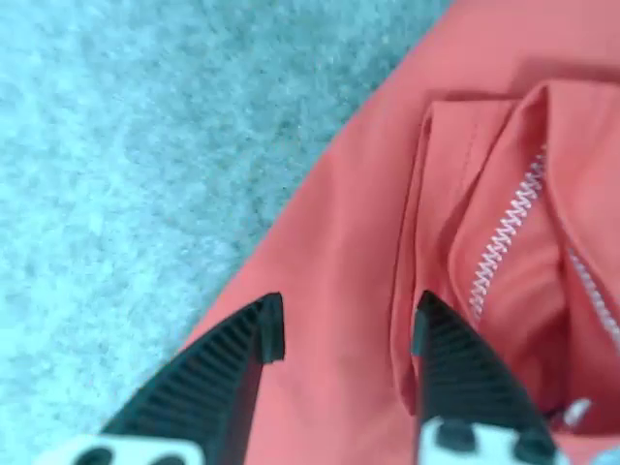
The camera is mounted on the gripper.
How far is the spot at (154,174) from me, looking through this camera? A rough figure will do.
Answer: approx. 6 inches
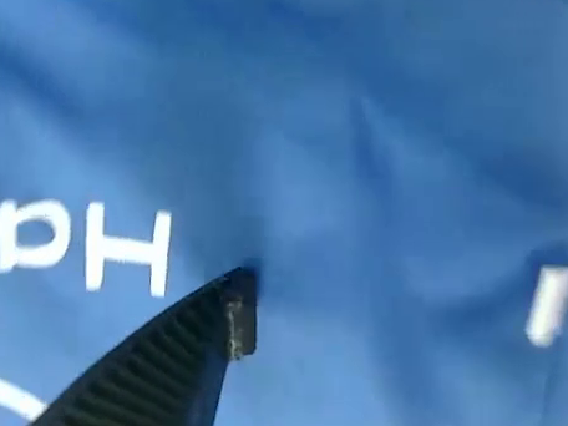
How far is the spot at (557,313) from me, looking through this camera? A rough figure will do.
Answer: approx. 5 inches
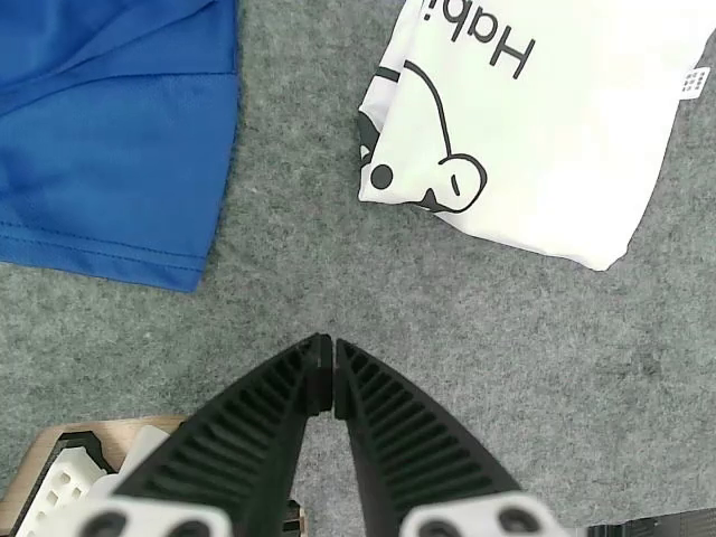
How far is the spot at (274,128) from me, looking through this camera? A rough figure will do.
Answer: approx. 9 inches
